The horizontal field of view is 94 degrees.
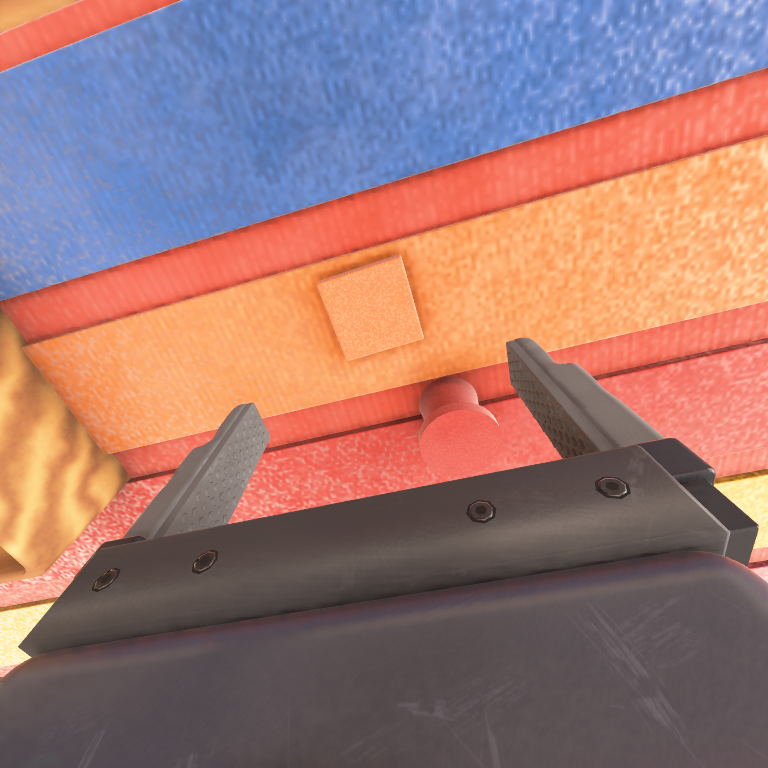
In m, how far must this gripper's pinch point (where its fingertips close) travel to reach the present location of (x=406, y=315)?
0.148

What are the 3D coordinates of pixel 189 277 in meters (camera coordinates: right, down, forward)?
(-0.163, -0.089, 0.297)

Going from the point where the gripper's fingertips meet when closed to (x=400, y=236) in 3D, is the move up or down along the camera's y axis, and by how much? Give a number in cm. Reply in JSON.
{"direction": "up", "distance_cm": 12.1}

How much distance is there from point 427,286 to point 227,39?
203 mm

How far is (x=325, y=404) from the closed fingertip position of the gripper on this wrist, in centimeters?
20.6

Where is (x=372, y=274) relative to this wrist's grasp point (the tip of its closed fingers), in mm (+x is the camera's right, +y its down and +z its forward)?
(-7, -89, 119)

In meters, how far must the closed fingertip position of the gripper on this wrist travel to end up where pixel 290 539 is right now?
0.096

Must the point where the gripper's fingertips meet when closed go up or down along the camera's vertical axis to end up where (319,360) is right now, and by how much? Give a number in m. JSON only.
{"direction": "up", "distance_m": 0.025}

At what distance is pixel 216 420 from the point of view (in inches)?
13.89

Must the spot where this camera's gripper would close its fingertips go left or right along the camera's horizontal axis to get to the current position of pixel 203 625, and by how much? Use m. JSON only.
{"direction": "left", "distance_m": 0.027}

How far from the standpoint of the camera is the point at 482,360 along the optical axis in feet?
1.057

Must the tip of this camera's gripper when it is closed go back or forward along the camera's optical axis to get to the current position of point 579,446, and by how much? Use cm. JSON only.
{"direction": "back", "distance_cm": 6.6}

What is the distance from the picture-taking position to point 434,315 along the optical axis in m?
0.303

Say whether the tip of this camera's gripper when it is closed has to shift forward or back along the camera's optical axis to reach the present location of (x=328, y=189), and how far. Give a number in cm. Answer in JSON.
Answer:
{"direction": "forward", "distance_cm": 10.4}

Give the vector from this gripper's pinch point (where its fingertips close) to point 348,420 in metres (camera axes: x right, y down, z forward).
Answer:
(-0.034, 0.034, 0.206)

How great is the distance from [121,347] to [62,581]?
399 millimetres

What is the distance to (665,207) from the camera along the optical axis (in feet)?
0.869

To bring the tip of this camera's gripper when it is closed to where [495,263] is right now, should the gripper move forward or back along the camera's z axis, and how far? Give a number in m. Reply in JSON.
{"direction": "forward", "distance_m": 0.128}

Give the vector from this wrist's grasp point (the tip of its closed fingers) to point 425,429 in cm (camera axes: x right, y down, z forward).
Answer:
(3.5, 3.3, 12.9)

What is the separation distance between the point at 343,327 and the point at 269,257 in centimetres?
8.2
